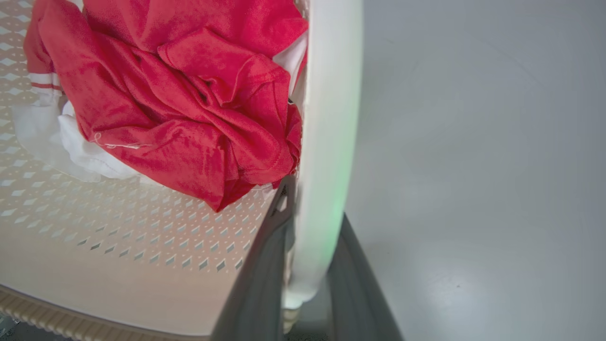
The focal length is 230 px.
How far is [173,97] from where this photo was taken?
0.16 m

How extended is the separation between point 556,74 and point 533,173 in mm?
92

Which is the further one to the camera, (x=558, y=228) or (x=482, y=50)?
(x=558, y=228)

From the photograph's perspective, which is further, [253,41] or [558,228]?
[558,228]

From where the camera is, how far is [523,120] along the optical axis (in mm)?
198

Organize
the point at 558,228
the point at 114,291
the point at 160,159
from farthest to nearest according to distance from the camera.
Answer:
1. the point at 558,228
2. the point at 160,159
3. the point at 114,291

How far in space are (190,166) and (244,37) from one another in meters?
0.10

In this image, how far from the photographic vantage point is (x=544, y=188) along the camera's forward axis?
0.22 metres

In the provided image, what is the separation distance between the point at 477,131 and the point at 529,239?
0.15 meters

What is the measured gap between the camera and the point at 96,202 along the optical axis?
188 mm

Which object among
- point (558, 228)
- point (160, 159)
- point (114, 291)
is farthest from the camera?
point (558, 228)

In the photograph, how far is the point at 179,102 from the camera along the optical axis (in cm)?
16.2

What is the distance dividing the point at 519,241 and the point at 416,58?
237 mm

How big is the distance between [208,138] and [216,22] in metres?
0.08

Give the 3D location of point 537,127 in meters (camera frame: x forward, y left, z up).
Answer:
(0.199, -0.210, 0.036)

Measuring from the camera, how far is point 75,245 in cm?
15.8

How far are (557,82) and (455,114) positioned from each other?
0.08m

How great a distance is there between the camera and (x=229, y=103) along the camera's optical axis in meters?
0.17

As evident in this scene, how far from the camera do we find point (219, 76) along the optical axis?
0.17m

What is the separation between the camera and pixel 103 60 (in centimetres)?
15.5

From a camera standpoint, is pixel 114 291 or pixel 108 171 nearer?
pixel 114 291

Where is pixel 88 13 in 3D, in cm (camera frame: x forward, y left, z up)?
(15.5, 14.8, 10.8)

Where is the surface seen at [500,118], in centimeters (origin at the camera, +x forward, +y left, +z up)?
(20.0, -17.5, 4.4)
